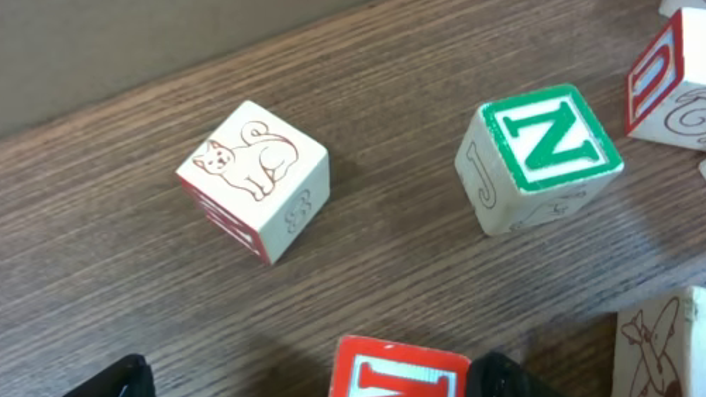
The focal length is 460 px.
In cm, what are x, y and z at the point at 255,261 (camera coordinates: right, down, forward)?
(-3.2, 2.0, 14.6)

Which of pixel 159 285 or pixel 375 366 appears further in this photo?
pixel 159 285

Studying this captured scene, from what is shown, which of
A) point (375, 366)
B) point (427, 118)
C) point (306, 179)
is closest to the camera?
point (375, 366)

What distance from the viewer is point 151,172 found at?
161 mm

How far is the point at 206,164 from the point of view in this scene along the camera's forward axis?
0.409ft

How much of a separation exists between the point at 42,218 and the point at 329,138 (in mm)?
105

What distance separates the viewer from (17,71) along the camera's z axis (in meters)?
0.151

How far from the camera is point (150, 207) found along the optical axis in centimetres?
15.4

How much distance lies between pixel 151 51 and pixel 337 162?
8.4 cm

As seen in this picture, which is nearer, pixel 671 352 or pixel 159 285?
pixel 671 352

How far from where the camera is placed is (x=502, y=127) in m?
0.129

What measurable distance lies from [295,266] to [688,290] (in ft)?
0.337

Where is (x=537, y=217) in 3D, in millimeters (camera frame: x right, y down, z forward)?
(56, 6, 143)

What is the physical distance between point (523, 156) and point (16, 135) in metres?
0.181

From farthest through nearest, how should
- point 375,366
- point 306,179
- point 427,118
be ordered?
point 427,118
point 306,179
point 375,366

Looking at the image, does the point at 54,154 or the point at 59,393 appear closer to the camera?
the point at 59,393

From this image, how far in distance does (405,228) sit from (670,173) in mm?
89

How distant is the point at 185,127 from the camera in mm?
169

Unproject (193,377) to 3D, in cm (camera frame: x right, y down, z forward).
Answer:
(-4.7, 5.3, 13.0)

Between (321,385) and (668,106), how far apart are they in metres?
0.134

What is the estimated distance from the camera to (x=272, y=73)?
181 millimetres

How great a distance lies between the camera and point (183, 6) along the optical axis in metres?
0.163

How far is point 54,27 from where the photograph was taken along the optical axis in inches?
5.72
